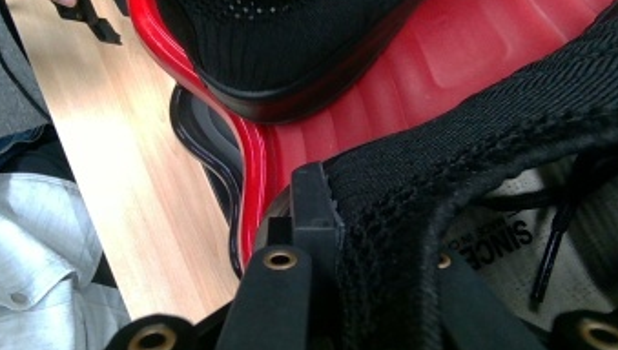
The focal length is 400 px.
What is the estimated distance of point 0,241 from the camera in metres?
0.456

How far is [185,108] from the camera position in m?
0.423

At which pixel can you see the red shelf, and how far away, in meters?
(480, 48), 0.194 meters

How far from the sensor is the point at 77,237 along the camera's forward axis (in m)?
0.522

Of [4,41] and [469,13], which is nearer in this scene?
[469,13]

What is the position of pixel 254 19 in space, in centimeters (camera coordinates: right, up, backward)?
(-1.8, 5.2, -13.1)

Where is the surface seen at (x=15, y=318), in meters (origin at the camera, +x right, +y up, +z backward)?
(-0.326, -0.159, -0.429)

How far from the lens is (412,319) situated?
0.062m

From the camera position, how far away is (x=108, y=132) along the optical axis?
50.3cm

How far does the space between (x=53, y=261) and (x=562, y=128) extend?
0.536 metres

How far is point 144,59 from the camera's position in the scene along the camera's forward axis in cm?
53.0

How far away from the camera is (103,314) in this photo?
52.2 centimetres

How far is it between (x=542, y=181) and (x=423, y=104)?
6.6 cm

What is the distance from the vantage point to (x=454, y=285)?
0.223ft

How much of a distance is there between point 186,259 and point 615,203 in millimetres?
448

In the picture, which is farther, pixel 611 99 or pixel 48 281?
pixel 48 281

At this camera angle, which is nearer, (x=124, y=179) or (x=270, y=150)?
(x=270, y=150)

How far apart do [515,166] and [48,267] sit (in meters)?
0.529
